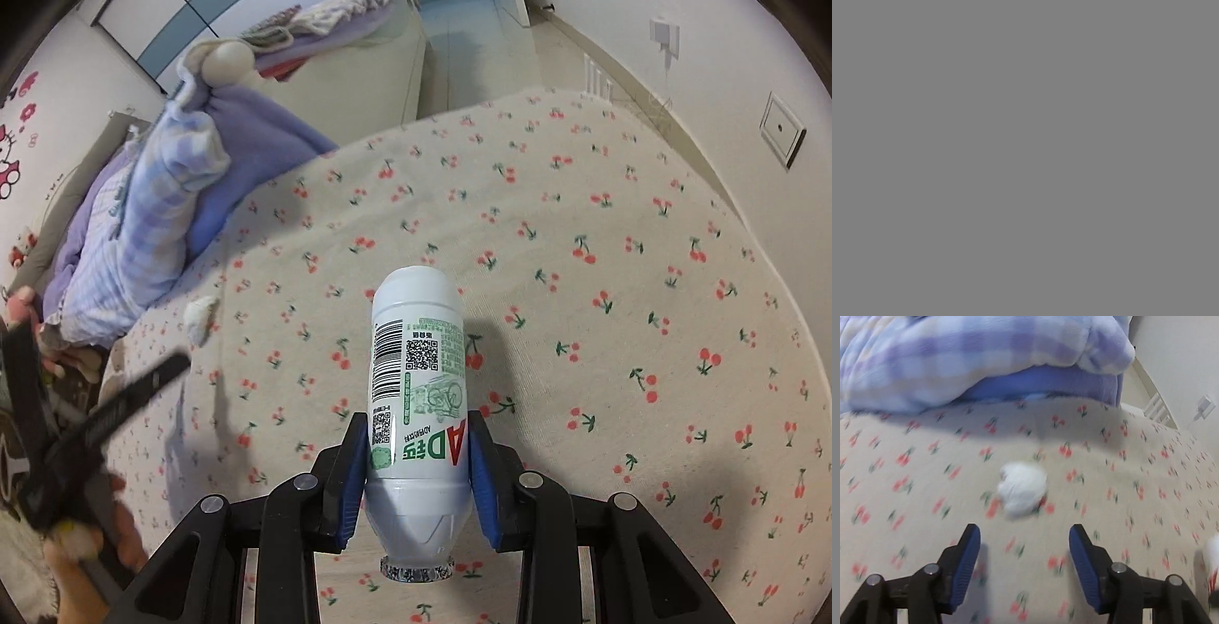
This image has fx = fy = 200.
How far is the crumpled white tissue wad seen at <1022, 487> from where the picture was taken?
From the viewpoint of this photo, the crumpled white tissue wad seen at <1022, 487> is 0.15 metres away.
What's the range from the camera to the spot at pixel <1070, 485>?
The estimated depth of the spot at pixel <1070, 485> from the camera is 0.18 metres.
Depth of the cherry-print bedsheet seen at <866, 535> from the viewer?
The cherry-print bedsheet seen at <866, 535> appears at a camera distance of 0.12 metres.
Which sits closer to the camera, the bunched lilac plaid blanket seen at <933, 352> or the spot at pixel <1127, 486>, in this frame?
The nearer to the camera, of the bunched lilac plaid blanket seen at <933, 352> and the spot at pixel <1127, 486>, is the bunched lilac plaid blanket seen at <933, 352>.
Work out whether the spot at pixel <917, 494> or the spot at pixel <973, 412> is the more distant one.
Comparing the spot at pixel <917, 494> with the spot at pixel <973, 412>, the object at greater depth is the spot at pixel <973, 412>.
What's the distance from my viewpoint to the spot at pixel <1063, 621>?
The depth of the spot at pixel <1063, 621> is 0.11 metres.
The crumpled white tissue wad seen at <1022, 487> is how far from the cherry-print bedsheet seen at <866, 535>?
Straight-line distance, the cherry-print bedsheet seen at <866, 535> to the crumpled white tissue wad seen at <1022, 487>: 0.13 metres.
